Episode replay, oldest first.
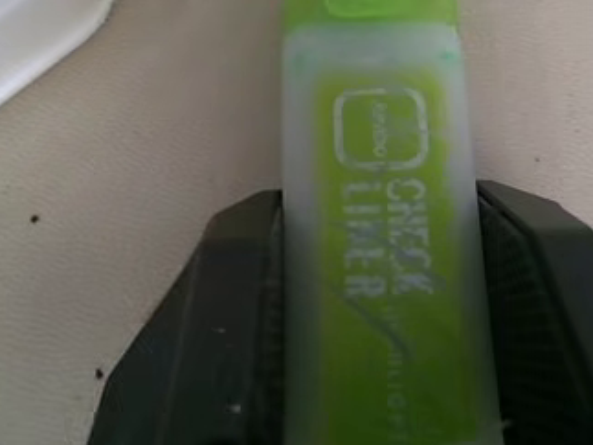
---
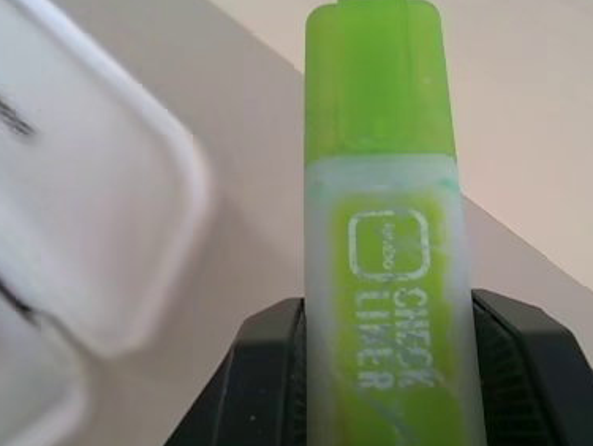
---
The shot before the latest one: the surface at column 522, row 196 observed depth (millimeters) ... 85
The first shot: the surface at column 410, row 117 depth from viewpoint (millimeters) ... 85
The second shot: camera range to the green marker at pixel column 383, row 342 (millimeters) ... 81
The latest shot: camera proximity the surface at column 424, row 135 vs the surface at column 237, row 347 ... surface at column 237, row 347
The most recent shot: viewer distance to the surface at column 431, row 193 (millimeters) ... 92
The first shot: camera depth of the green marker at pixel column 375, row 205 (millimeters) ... 83
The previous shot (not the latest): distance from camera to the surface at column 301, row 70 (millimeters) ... 90
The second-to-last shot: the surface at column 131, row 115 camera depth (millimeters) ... 105
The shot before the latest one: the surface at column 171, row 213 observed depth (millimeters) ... 102
